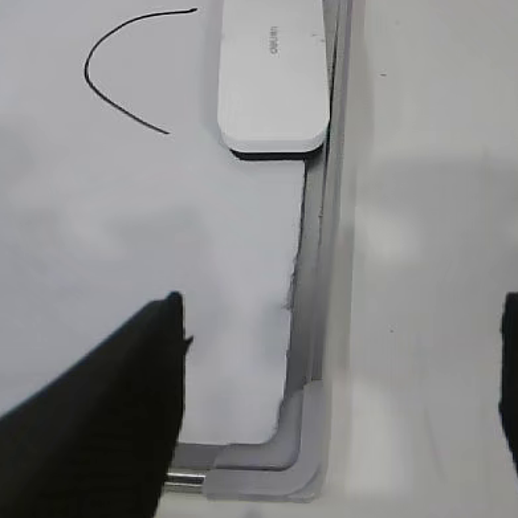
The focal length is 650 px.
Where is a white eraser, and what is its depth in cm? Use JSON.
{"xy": [272, 76], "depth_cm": 36.9}
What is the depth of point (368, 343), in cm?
32.0
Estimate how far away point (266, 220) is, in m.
0.344
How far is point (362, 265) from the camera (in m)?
0.343
